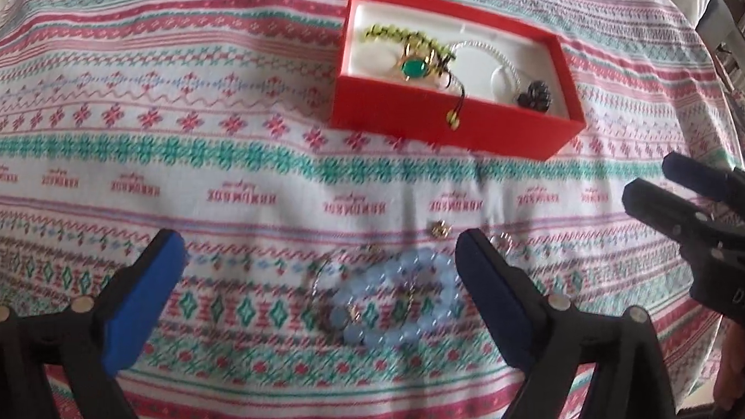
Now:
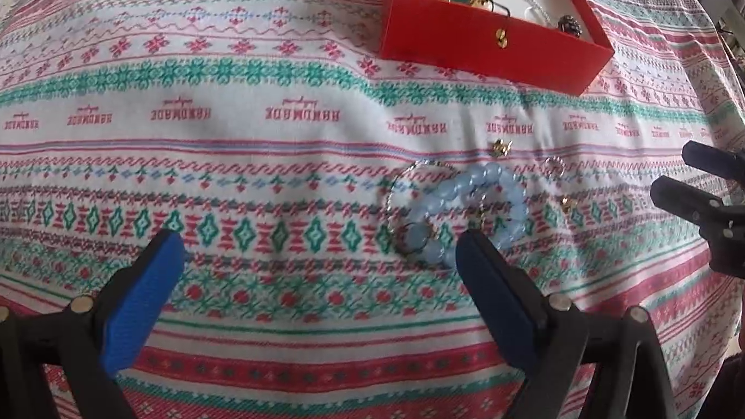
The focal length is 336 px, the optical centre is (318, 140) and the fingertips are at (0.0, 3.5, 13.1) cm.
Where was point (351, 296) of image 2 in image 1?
[273, 366]
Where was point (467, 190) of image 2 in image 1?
[397, 273]
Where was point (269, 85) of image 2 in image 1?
[211, 167]
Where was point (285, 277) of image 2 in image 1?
[219, 344]
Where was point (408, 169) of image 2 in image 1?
[338, 253]
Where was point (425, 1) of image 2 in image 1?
[370, 83]
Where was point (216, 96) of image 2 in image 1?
[164, 175]
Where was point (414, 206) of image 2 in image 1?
[342, 288]
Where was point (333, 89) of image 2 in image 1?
[271, 174]
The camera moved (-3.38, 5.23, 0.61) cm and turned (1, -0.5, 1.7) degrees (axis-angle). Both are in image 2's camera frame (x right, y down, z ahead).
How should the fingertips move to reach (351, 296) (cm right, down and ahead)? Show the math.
Match in image 1: (273, 366)
Lens distortion: too large to triangulate
Depth: about 14.0 cm
Right of the camera: about 1.5 cm
Down from the camera: about 7.1 cm
From the fingertips = (right, down, depth) - fingertips = (1.5, 7.1, 14.0) - (0.0, 3.5, 13.1) = (1.5, 3.6, 0.9) cm
Between the fingers? no
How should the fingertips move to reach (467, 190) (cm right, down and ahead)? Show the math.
Match in image 1: (397, 273)
Lens distortion: too large to triangulate
Depth: about 17.4 cm
Right of the camera: about 8.4 cm
Down from the camera: about 2.8 cm
From the fingertips = (right, down, depth) - fingertips = (8.4, 2.8, 17.4) - (0.0, 3.5, 13.1) = (8.4, -0.7, 4.3) cm
Between the fingers? no
